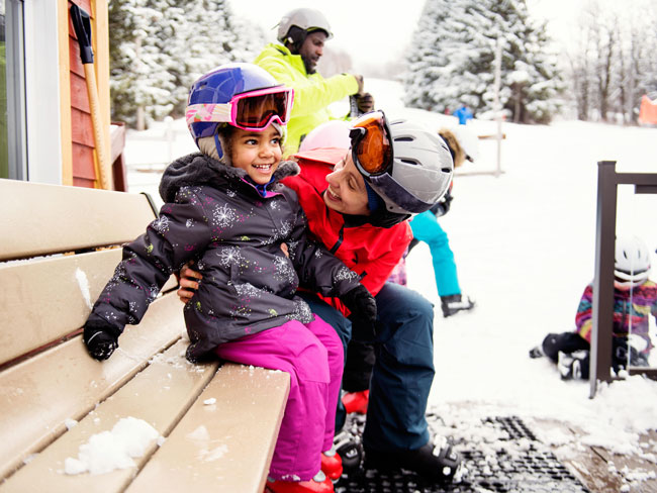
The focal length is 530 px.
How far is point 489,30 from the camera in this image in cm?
2692

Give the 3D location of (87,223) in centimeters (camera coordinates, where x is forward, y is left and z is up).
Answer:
(203, 92, 9)

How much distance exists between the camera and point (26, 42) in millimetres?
3414

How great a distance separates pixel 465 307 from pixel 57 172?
3775 millimetres

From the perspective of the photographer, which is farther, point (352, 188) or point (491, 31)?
point (491, 31)

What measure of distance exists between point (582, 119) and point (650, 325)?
1299 inches

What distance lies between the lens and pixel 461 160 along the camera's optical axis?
4332 mm

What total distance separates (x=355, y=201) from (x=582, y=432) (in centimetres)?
175

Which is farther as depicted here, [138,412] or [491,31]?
[491,31]

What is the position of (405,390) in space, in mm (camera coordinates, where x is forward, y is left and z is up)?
(2273, -332, -618)

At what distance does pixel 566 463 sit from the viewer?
2.37 m

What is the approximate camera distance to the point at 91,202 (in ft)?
6.91

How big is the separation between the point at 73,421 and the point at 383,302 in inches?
54.2

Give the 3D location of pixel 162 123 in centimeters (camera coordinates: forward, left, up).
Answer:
(2709, 850, 627)

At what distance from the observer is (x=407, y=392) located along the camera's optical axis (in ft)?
7.45

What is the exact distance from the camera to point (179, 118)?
29000 mm

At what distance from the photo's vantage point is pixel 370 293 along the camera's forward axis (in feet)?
7.18

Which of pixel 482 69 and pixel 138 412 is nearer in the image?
pixel 138 412

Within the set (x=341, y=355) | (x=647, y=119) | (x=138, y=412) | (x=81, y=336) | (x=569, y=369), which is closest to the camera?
(x=138, y=412)

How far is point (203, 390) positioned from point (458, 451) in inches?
57.0

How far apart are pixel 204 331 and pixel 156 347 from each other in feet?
1.23

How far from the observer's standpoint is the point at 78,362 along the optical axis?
5.37ft

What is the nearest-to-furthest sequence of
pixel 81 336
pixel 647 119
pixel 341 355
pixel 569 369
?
pixel 81 336 → pixel 341 355 → pixel 569 369 → pixel 647 119
